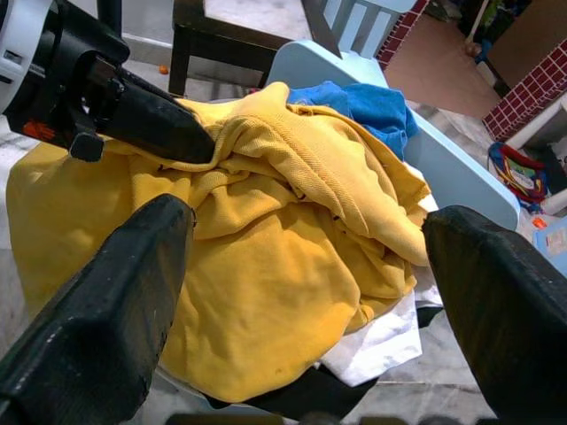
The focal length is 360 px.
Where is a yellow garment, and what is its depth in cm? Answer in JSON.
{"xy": [310, 236], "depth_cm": 22.5}
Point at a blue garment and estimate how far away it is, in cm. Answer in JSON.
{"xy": [378, 108], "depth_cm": 39.9}
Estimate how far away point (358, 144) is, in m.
0.27
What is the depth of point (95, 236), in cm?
22.0
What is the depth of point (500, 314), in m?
0.07
